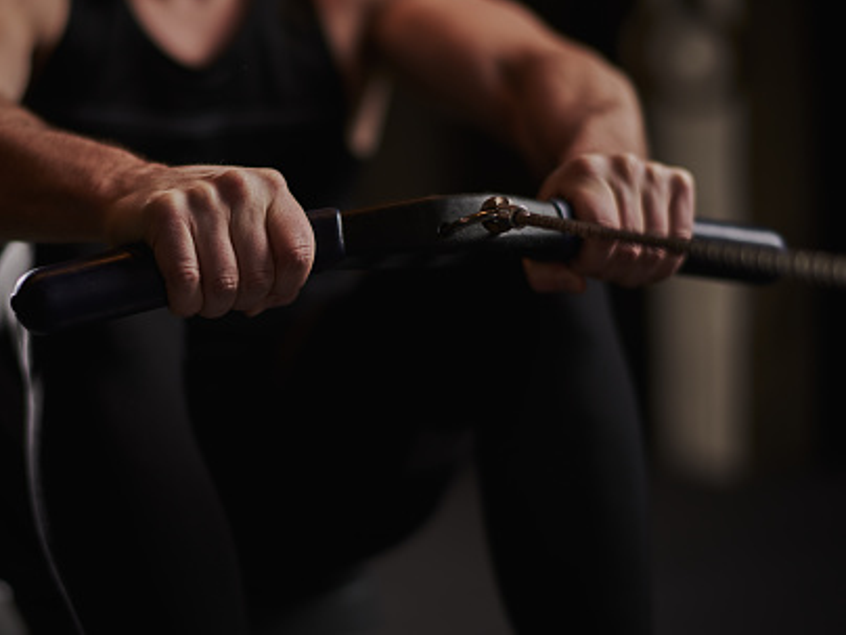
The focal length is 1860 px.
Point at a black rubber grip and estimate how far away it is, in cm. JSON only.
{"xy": [338, 246], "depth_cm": 120.5}
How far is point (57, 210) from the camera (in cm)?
126.2
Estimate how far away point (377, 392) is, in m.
1.480
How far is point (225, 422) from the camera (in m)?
1.496
